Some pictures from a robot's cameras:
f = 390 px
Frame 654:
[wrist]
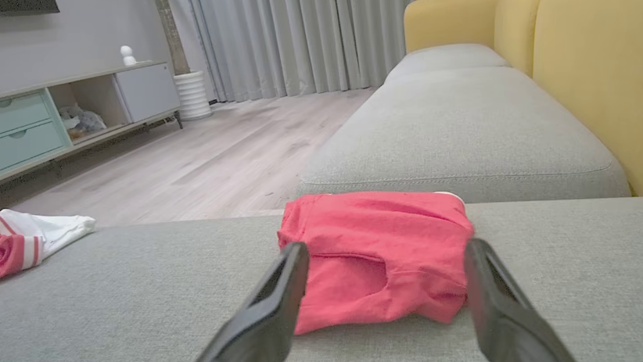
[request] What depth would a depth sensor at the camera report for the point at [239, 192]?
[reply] around 1646mm
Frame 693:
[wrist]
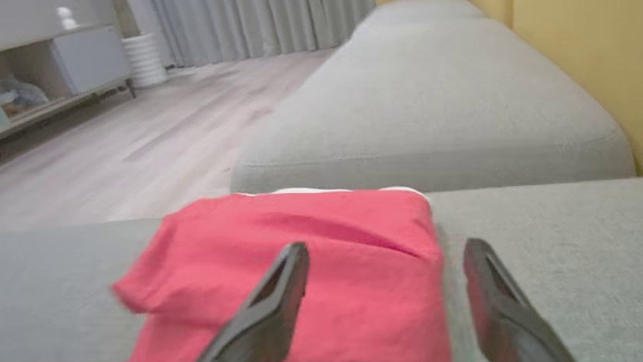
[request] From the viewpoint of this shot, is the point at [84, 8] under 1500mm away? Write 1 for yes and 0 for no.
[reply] 0
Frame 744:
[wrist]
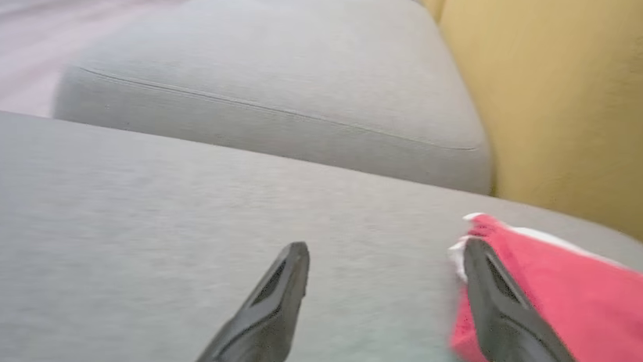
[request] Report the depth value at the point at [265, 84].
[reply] around 497mm
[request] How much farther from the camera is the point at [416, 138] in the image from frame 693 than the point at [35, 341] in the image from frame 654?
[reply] 195mm
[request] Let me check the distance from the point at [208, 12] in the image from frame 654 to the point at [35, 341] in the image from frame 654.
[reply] around 4015mm
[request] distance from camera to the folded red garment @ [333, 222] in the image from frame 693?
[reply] around 193mm
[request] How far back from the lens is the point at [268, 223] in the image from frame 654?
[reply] around 449mm
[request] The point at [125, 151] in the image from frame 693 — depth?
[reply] around 1886mm
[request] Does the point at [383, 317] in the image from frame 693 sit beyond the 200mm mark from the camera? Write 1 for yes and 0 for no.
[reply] 0
